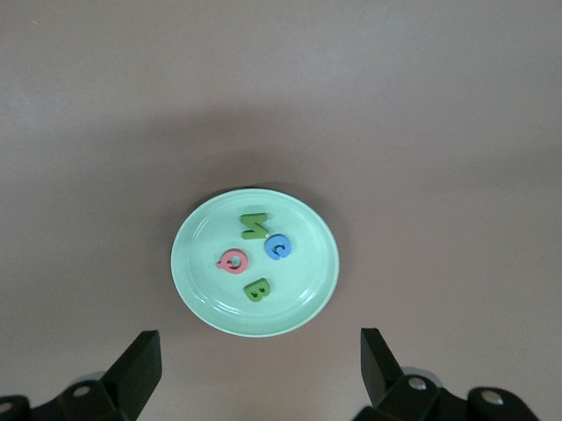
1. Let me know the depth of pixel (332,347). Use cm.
~47.4cm
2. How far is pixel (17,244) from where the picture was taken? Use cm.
~41.7cm
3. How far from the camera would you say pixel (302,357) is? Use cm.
~47.9cm
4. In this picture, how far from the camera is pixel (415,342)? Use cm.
~47.3cm
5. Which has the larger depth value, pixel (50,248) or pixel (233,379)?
pixel (233,379)
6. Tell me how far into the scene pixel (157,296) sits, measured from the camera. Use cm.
~44.3cm
